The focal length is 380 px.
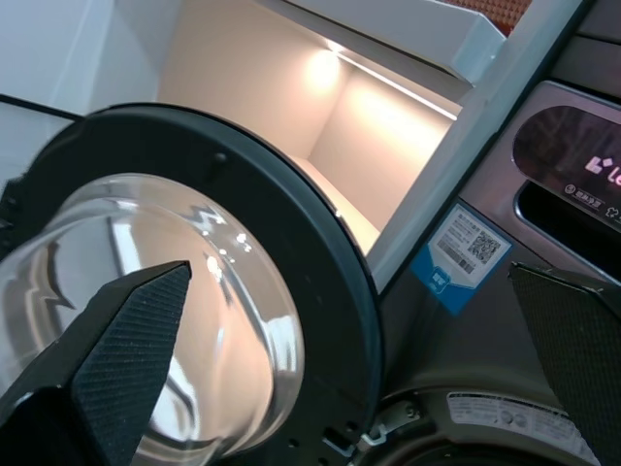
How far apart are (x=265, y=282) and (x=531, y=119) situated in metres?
0.227

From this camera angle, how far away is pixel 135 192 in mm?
298

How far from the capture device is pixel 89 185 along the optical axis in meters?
0.319

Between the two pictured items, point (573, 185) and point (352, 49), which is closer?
point (573, 185)

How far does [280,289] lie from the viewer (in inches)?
11.64

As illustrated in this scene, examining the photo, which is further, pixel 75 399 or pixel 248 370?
pixel 248 370

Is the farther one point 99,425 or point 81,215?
point 81,215

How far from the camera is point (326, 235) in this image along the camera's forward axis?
11.00 inches

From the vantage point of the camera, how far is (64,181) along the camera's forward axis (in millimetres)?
331

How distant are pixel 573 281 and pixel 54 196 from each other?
0.390 m

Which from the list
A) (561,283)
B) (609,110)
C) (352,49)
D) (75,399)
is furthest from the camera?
(352,49)

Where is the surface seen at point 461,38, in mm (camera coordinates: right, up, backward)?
(105, 136, -258)

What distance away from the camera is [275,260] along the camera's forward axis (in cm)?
29.2

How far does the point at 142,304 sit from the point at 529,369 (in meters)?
0.271

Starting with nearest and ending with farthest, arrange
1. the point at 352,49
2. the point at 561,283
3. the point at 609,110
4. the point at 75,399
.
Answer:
the point at 75,399
the point at 561,283
the point at 609,110
the point at 352,49

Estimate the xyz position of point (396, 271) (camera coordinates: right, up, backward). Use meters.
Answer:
(0.079, -0.030, -0.339)

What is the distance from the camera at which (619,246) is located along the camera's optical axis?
0.229 meters

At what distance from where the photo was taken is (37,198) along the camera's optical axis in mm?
350

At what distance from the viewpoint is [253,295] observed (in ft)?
0.961

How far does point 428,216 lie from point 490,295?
3.10 inches

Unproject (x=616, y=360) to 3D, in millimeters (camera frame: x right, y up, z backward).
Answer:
(61, -25, -75)

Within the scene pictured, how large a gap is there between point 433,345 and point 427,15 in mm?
257

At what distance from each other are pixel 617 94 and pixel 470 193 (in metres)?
0.106
